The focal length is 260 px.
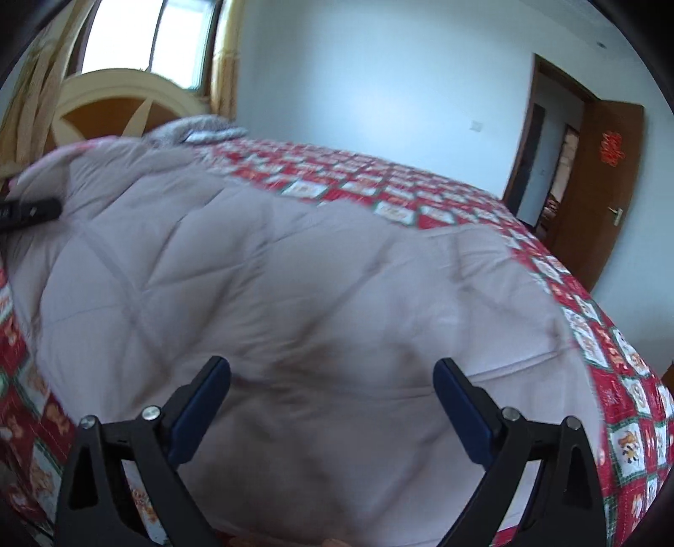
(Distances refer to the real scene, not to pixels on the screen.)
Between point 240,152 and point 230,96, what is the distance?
116.8 cm

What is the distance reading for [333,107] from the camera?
1.852 m

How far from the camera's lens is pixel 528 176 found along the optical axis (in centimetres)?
278.4

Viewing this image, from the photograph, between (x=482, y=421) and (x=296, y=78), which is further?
(x=296, y=78)

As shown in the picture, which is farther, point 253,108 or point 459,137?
point 253,108

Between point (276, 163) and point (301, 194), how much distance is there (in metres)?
0.335

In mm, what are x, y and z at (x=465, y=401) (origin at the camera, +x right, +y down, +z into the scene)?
(49, 41, 77)

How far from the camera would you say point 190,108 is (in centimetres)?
125.3

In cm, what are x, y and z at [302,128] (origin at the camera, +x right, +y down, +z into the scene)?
(-24.1, -145.1, 201.7)

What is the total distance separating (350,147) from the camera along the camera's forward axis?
2031mm

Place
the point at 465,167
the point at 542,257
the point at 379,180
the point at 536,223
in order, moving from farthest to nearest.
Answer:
the point at 536,223 → the point at 465,167 → the point at 379,180 → the point at 542,257

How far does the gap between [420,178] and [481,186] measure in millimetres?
1433

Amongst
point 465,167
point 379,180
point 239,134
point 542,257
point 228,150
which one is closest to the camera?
point 542,257

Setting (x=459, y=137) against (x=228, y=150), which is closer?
(x=228, y=150)

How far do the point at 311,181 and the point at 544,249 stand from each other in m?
0.683

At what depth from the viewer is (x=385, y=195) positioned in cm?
58.1

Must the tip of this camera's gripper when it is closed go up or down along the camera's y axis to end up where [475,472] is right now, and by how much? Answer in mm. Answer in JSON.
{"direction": "down", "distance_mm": 66}

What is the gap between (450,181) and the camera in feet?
3.424

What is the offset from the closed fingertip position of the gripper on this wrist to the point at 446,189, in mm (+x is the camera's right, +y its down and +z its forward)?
(433, -399, 708)

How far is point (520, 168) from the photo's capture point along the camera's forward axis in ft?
9.062

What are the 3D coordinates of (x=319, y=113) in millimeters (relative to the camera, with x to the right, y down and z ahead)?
(-90, -1542, 1912)

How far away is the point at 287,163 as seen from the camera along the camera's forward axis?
2.501 feet

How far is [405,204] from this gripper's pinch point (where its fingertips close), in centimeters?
51.6

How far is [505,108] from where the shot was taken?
55.44 inches

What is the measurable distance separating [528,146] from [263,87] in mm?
3632

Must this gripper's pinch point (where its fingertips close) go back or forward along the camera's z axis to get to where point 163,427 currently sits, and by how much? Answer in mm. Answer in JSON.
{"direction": "back", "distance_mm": 70}

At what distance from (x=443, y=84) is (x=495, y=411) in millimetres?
2410
